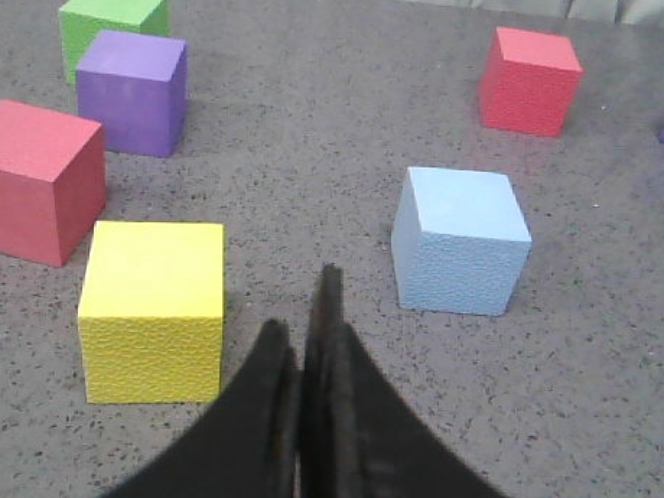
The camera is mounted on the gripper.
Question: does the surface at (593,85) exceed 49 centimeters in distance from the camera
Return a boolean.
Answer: true

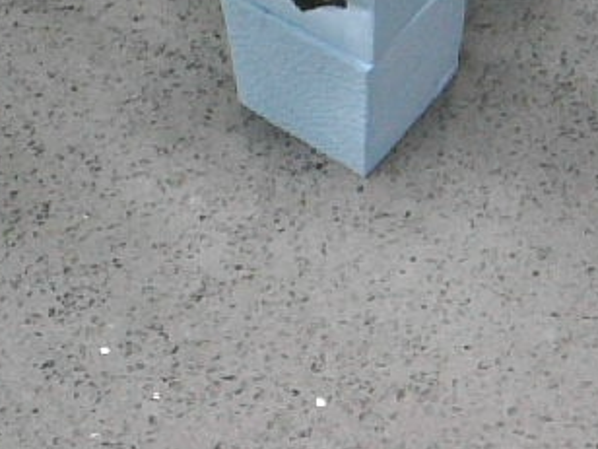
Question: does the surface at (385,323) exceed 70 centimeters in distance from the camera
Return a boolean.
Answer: false

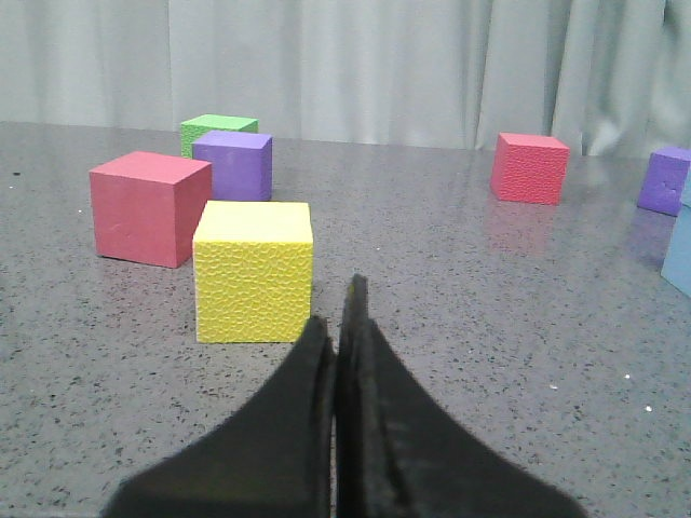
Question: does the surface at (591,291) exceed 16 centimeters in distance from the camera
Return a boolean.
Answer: true

